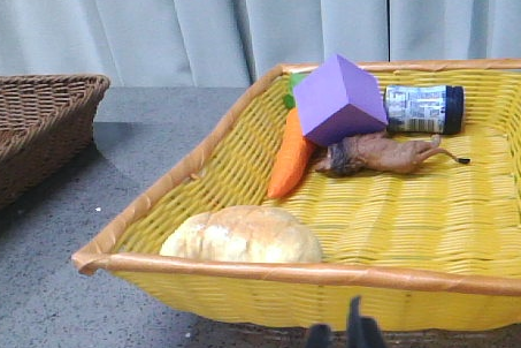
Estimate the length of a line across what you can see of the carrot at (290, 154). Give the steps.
Real size ≈ 2.8 cm
Endpoints: (278, 151), (308, 159)
Size in pixels = √((308 − 278)² + (159 − 151)²) = 31 px
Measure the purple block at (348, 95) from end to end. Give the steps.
Real size ≈ 7.8 cm
Endpoints: (299, 109), (378, 87)
Size in pixels = √((378 − 299)² + (109 − 87)²) = 82 px
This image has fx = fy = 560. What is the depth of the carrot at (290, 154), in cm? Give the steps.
Depth = focal length × real size / size in pixels = 560 × 2.8 / 31 = 50.6 cm
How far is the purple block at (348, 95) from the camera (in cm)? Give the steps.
Depth = focal length × real size / size in pixels = 560 × 7.8 / 82 = 53.3 cm
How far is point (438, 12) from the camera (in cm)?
70.7
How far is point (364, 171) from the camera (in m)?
0.52
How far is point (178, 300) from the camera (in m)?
0.33
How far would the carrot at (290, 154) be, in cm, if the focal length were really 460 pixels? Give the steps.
Depth = focal length × real size / size in pixels = 460 × 2.8 / 31 = 41.5 cm
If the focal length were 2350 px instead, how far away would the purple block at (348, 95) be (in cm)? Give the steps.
Depth = focal length × real size / size in pixels = 2350 × 7.8 / 82 = 223.5 cm
